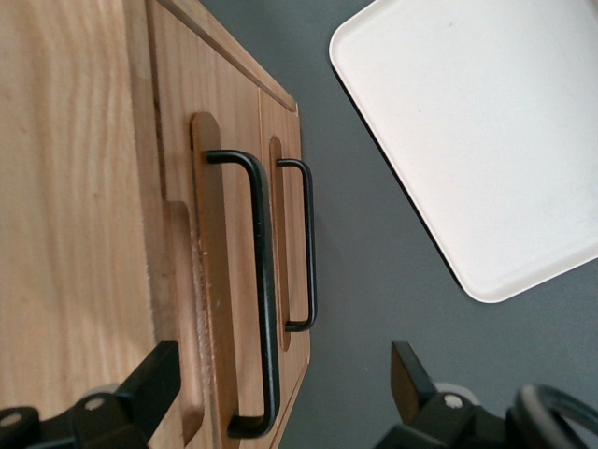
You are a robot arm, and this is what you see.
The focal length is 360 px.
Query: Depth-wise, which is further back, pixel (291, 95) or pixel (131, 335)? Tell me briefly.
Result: Pixel (291, 95) sits farther back.
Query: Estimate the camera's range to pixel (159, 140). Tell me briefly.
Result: It's about 15.9 centimetres away.
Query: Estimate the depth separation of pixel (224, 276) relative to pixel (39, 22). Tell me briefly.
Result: Around 7.2 centimetres deeper.
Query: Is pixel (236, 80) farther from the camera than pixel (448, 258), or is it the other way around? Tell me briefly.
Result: It would be pixel (448, 258).
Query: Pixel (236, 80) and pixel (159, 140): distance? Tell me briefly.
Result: Roughly 11.4 centimetres.
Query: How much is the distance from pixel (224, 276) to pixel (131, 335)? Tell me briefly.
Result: About 7.0 centimetres.
